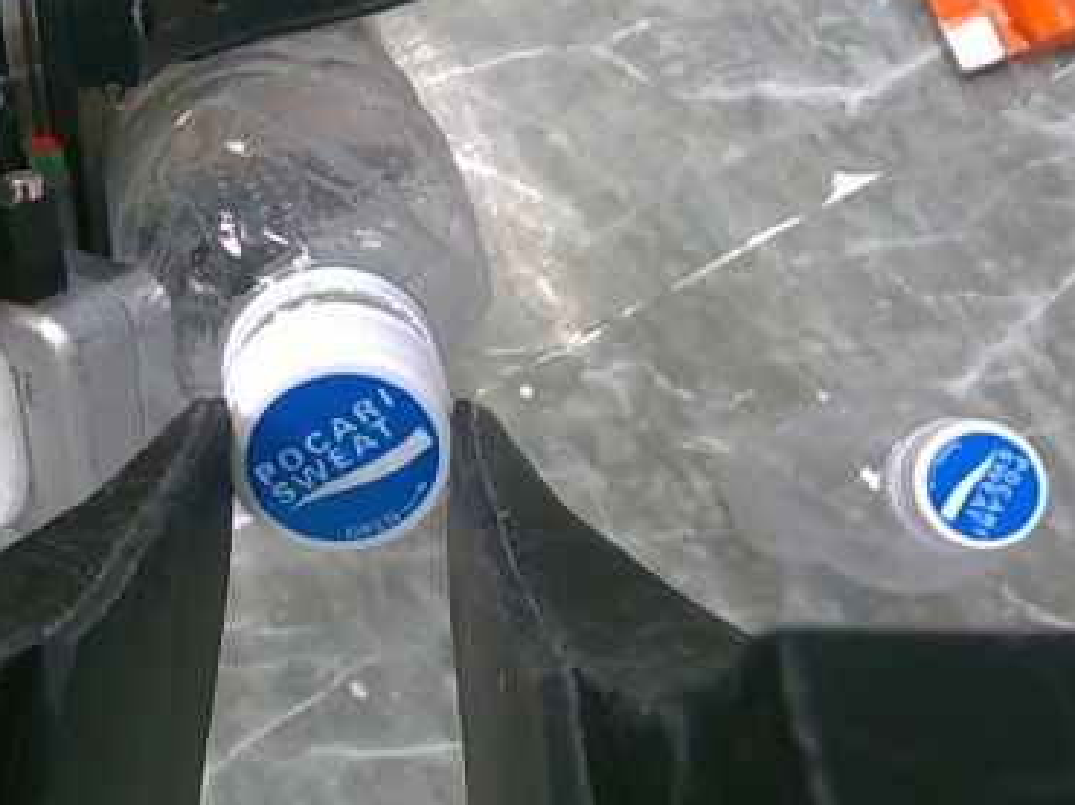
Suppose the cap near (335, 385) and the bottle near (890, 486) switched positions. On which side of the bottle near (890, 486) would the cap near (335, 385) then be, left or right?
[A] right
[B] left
A
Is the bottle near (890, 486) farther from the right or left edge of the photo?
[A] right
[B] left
B
